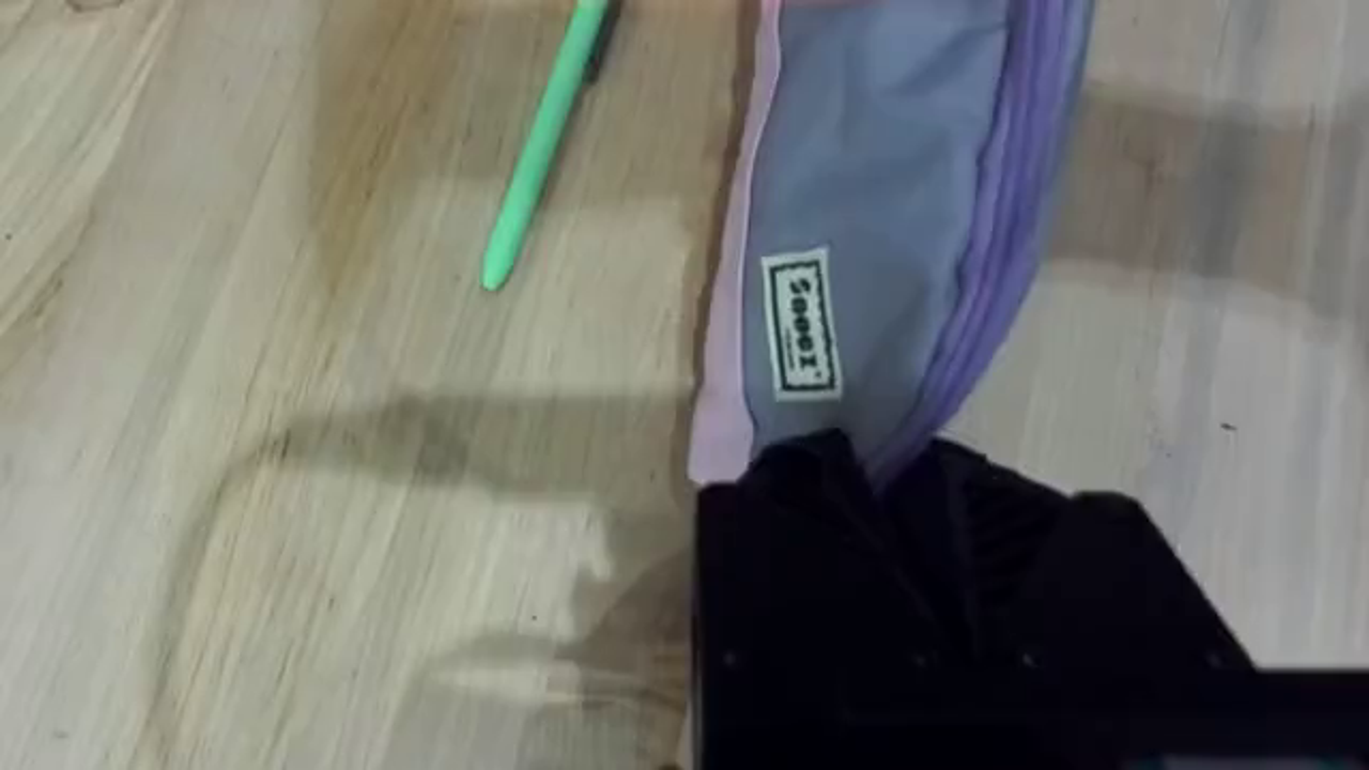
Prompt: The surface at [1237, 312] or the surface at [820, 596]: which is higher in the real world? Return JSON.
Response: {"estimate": "surface at [820, 596]"}

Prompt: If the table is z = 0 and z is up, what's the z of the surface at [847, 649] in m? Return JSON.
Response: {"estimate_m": 0.169}

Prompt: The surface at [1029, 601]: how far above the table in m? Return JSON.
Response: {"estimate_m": 0.165}

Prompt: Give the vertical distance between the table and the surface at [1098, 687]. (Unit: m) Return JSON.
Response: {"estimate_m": 0.180}

